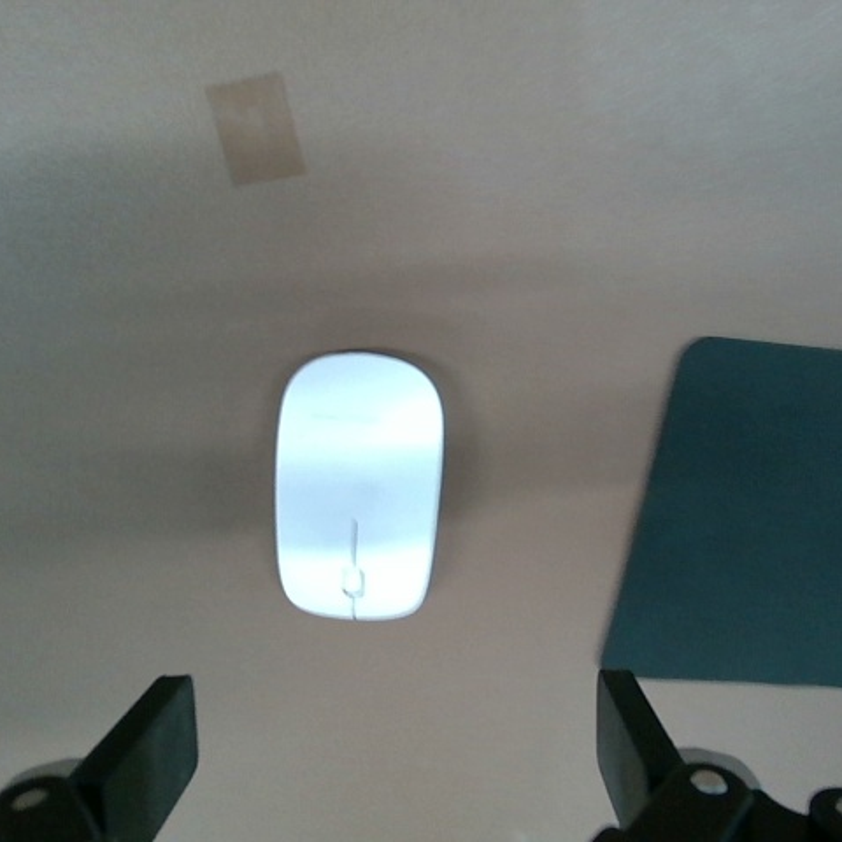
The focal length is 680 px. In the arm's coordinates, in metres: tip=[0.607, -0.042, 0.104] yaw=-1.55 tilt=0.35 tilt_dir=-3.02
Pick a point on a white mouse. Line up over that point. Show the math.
White mouse: pixel (362, 509)
Spot straight below the gripper: (403, 489)
Error right in the picture ≈ -0.016 m
Error up in the picture ≈ -0.008 m
Picture right, in the arm's axes = (cos(yaw), sin(yaw)) = (cos(-1.55), sin(-1.55)) = (0.021, -1.000)
Picture up, in the arm's axes = (-sin(yaw), cos(yaw)) = (1.000, 0.021)
Move = error right * picture right + error up * picture up = -0.016 * (0.021, -1.000) + (-0.008) * (1.000, 0.021) = (-0.008, 0.016) m
Target = tip + move = (0.607, -0.042) + (-0.008, 0.016) = (0.599, -0.026) m
Distance to move = sqrt((-0.008)^2 + 0.016^2) = 0.018 m
Lined up already (within 0.02 m)? 0.018 < 0.02, so yes
